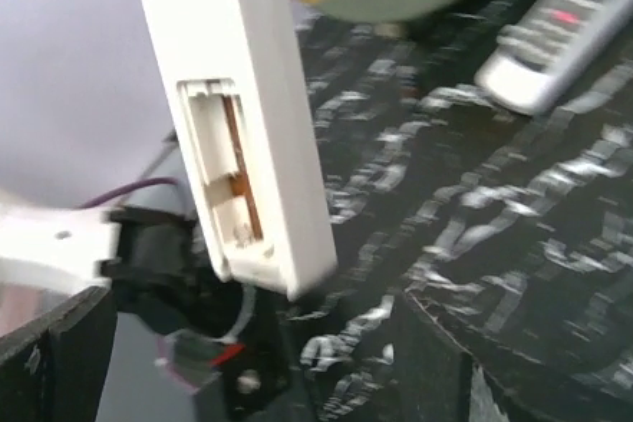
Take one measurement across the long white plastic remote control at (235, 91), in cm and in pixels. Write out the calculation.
True size ≈ 3.8 cm
Edges: (168, 105), (303, 78)
Size in the image = √((303 - 168)² + (105 - 78)²) = 138 px
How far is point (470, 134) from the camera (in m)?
0.470
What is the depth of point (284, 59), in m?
0.153
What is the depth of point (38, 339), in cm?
10.6
